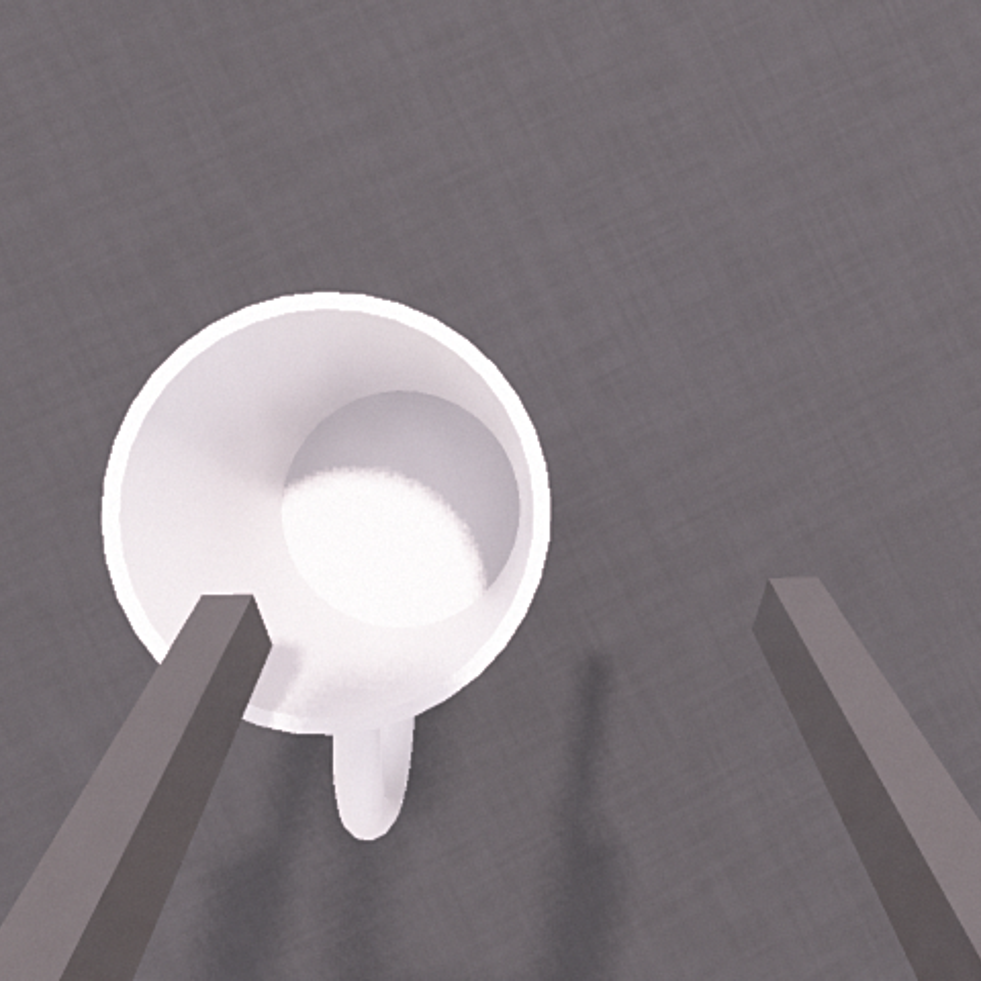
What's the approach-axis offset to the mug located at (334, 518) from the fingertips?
~8 cm
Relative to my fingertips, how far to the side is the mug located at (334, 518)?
6 cm to the left
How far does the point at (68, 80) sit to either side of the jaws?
15 cm to the left
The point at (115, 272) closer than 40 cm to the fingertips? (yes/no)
yes
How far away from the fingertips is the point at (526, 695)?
~11 cm
